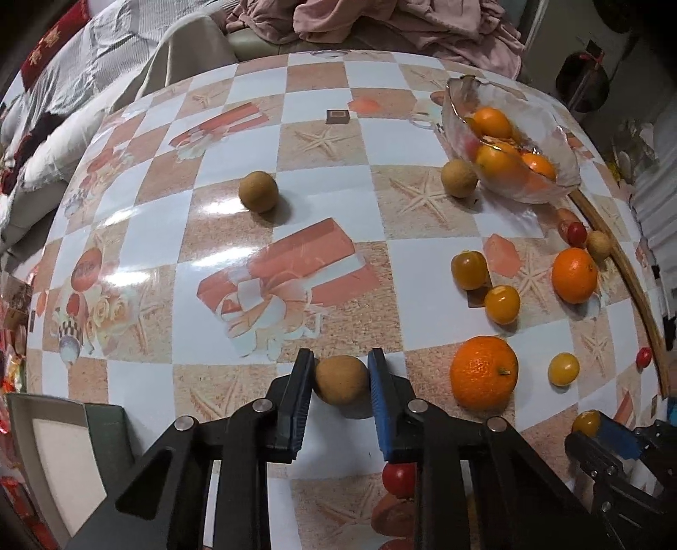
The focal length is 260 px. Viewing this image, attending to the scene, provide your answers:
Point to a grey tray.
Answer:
[51,461]

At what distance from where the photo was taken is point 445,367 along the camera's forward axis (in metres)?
0.13

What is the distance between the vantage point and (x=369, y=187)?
0.534ft

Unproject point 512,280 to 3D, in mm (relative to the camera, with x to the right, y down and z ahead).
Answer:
(111, -5, 143)

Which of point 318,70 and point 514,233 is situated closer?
point 514,233

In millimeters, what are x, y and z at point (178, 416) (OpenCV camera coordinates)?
(-93, 73, 115)

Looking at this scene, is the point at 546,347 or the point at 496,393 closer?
the point at 496,393

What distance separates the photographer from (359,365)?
112 millimetres

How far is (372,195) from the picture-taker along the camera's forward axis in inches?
6.32

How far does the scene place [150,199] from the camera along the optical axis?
0.16m

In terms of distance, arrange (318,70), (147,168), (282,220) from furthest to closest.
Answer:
1. (318,70)
2. (147,168)
3. (282,220)

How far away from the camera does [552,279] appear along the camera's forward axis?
0.457 ft

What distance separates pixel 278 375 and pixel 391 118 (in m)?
0.22

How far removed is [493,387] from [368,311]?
7.4 centimetres

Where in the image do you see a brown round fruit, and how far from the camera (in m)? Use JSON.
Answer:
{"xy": [341, 379], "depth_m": 0.107}

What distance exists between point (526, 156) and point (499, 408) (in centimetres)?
17.9

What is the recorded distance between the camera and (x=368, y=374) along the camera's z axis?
0.11 m

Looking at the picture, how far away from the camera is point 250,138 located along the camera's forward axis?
0.594 feet

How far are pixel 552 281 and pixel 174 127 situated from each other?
14.60 inches
